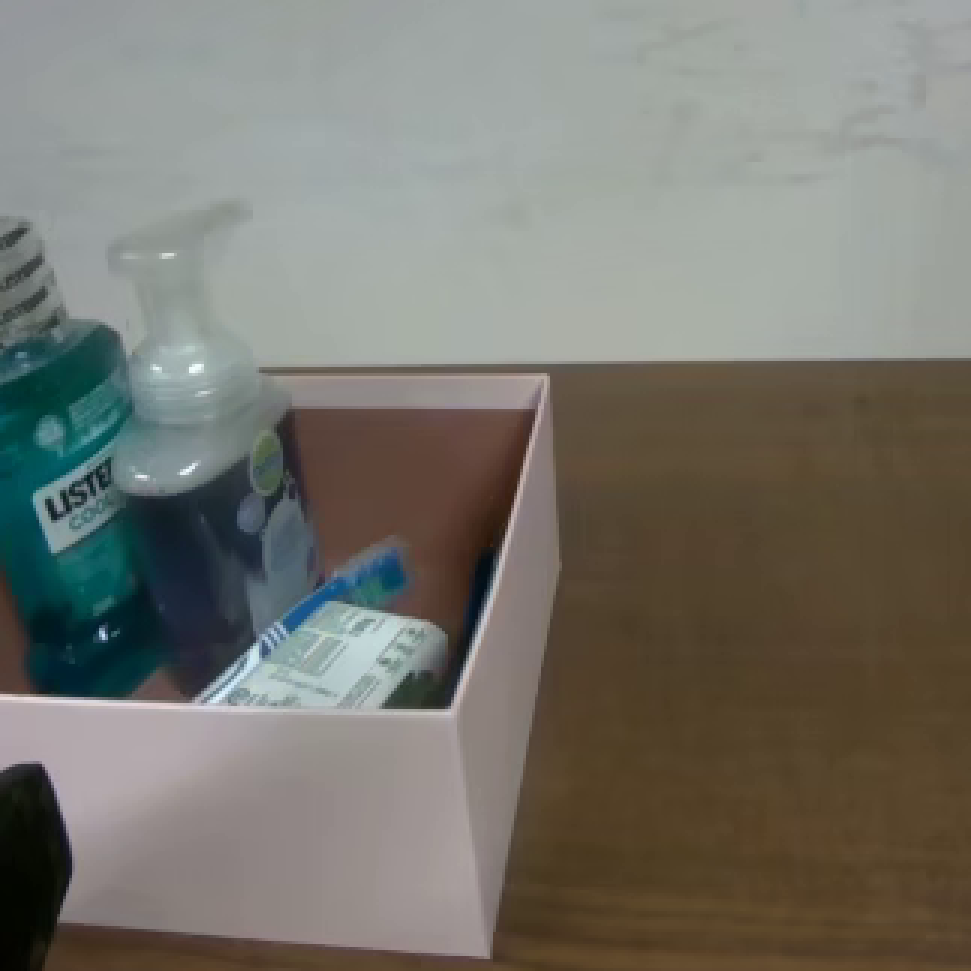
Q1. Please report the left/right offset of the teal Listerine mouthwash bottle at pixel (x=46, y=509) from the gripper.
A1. 16 centimetres to the left, roughly.

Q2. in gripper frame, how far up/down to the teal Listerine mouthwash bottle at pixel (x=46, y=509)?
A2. Move the gripper 8 centimetres down.

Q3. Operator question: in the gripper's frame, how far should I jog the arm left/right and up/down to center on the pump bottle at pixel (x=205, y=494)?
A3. Go 11 centimetres to the left and 8 centimetres down.

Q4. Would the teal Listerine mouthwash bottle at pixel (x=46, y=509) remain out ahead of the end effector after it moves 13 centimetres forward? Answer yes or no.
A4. Yes

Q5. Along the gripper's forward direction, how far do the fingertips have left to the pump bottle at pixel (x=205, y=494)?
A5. 22 centimetres in the pointing direction.

